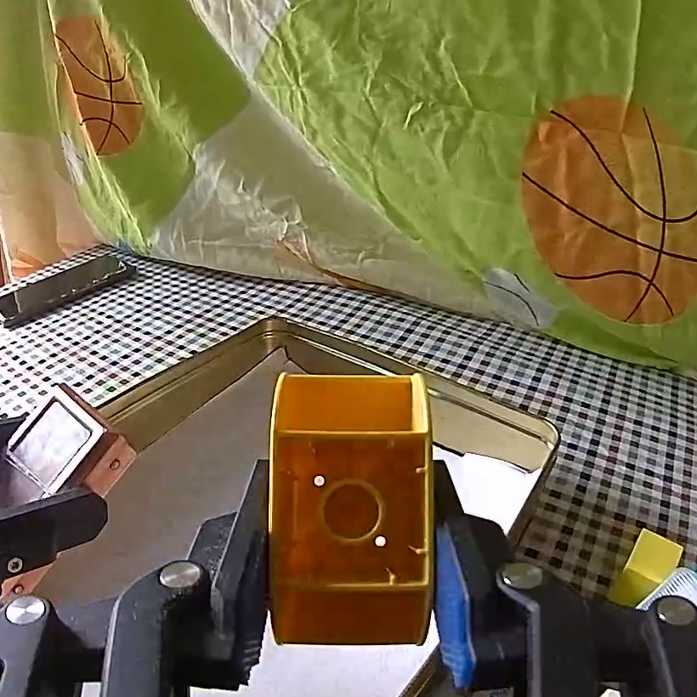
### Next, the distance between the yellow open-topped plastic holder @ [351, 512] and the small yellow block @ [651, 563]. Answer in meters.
Estimated: 0.181 meters.

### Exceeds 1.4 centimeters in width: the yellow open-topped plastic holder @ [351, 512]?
yep

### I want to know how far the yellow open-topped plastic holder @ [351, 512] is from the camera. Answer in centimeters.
Approximately 9.9 centimeters.

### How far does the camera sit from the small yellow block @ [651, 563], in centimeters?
Depth: 19.3 centimeters.

